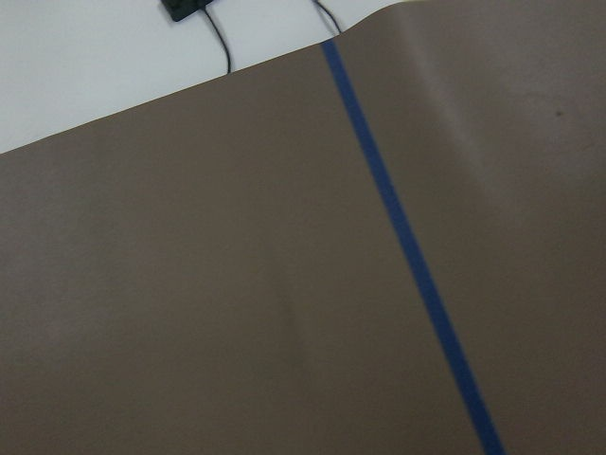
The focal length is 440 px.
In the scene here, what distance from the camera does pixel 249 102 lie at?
33.2 centimetres

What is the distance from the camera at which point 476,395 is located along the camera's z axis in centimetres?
25.3

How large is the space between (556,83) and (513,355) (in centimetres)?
18.3

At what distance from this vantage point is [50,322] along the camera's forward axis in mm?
314

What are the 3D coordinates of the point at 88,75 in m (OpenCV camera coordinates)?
(-0.247, -0.177, 0.505)

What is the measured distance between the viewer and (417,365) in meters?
0.264

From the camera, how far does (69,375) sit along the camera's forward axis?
11.85 inches

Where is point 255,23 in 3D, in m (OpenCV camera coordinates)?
(-0.052, -0.226, 0.482)

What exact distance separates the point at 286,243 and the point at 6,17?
53.1 centimetres

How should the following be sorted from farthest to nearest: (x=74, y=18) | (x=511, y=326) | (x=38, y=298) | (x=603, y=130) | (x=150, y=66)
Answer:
(x=74, y=18), (x=150, y=66), (x=38, y=298), (x=603, y=130), (x=511, y=326)

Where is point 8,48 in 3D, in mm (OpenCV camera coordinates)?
(-364, -224, 541)

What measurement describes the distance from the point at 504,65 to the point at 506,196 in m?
0.097

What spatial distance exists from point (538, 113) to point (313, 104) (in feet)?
0.500

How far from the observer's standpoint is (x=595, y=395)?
24.4 cm

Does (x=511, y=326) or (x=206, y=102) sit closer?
(x=511, y=326)

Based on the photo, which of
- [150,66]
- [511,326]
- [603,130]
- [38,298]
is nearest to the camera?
[511,326]

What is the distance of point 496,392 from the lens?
0.253m

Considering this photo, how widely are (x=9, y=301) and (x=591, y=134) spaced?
1.382ft

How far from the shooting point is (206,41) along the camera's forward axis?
48.8 cm

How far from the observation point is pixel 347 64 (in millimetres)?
326

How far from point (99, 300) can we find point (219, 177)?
12.1 centimetres

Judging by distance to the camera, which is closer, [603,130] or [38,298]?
[603,130]

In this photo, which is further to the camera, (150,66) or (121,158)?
(150,66)
